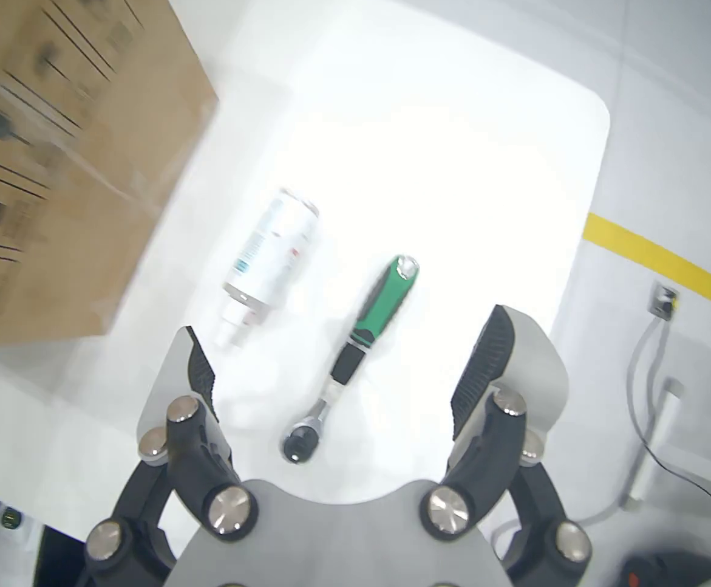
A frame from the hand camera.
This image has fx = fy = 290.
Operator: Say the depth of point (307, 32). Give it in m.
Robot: 0.280 metres
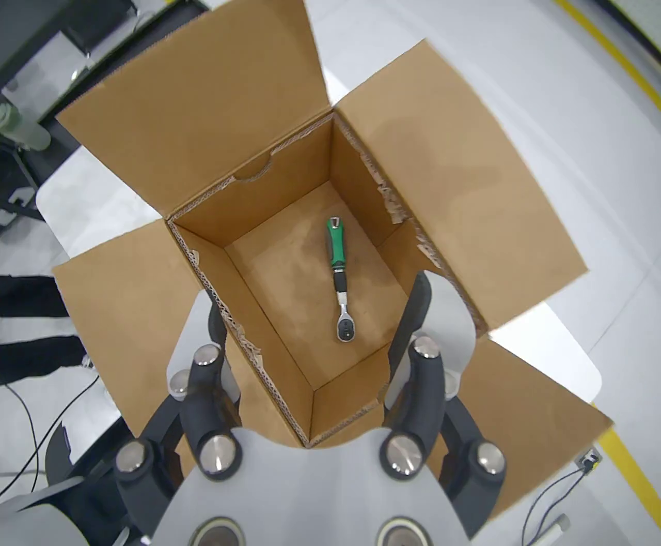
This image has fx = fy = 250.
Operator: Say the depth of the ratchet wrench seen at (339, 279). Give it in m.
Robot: 0.404 metres
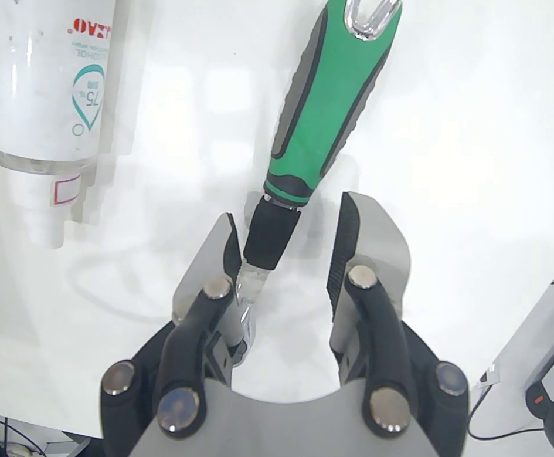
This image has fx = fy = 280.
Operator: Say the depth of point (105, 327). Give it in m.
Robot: 0.201 metres
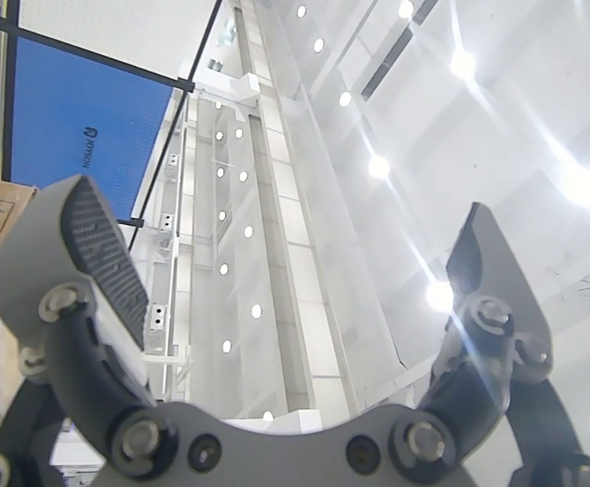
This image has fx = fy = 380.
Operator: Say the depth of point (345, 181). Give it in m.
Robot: 10.135 metres
